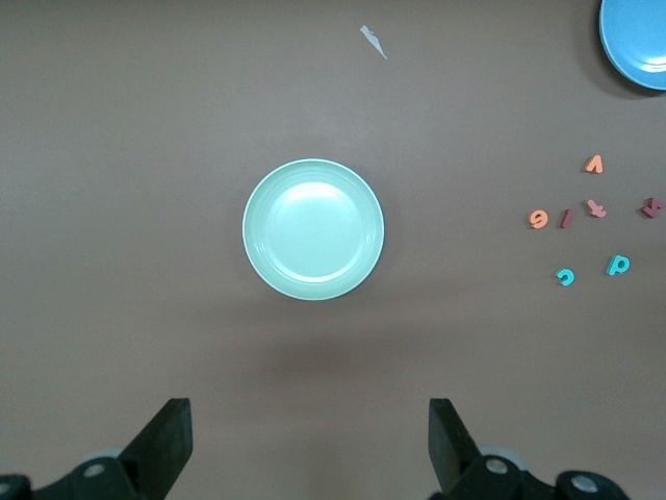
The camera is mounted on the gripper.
Prompt: Let me know the depth of point (41, 54). Answer in millimeters.
Response: Roughly 550 millimetres

Prompt: Find the depth of the green plate near (312, 229). Answer in millimeters.
Response: Roughly 580 millimetres

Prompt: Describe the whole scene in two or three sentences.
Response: A mint green plate sits on a plain grayish-brown surface, with part of a blue plate visible in the top right corner. Several small, colorful letter-like pieces are scattered on the right side, and a small pale scrap lies near the top. Two dark gripper parts reach in from the bottom edge.

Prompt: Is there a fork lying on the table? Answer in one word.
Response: No

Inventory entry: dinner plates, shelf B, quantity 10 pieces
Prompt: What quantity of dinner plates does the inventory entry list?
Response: 10 pieces

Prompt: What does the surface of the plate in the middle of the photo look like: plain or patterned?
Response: It is a plain, glossy mint green with no printed pattern.

